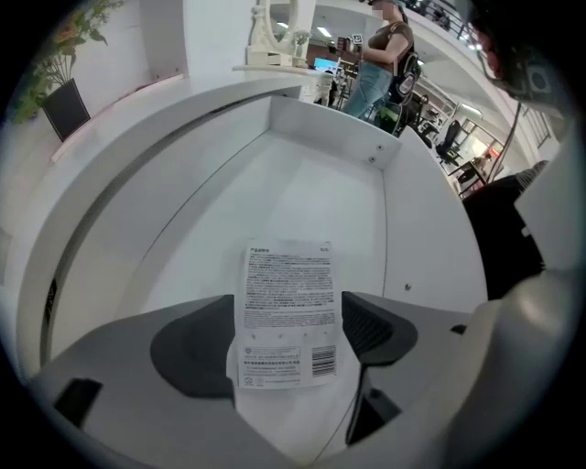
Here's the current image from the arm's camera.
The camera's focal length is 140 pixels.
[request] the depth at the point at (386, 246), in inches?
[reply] 6.9 inches
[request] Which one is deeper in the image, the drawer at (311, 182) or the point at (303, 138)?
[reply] The point at (303, 138)
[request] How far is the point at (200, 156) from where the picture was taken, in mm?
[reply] 149 millimetres
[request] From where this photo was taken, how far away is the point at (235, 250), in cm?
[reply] 14.4 centimetres
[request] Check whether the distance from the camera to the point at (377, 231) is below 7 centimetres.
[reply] No
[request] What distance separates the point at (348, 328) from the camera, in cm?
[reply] 7.5 centimetres
